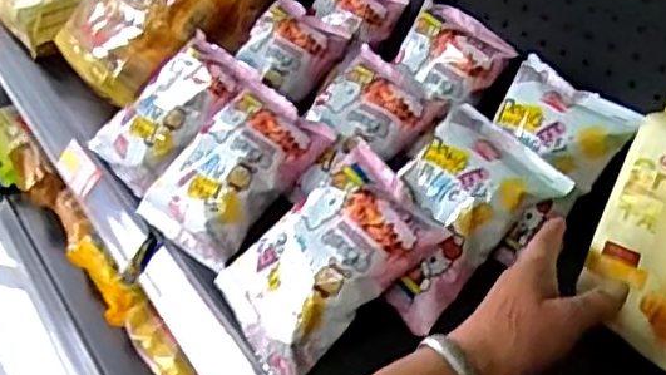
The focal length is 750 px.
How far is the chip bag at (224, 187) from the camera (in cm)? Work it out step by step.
Opposite edges: (292, 104), (173, 243)
Actual size ≈ 17.2 cm
Apparent size = sqrt((292 - 173)^2 + (243 - 104)^2) = 183 px
Depth = focal length * actual size / apparent size = 750 * 17.2 / 183 = 70.5 cm
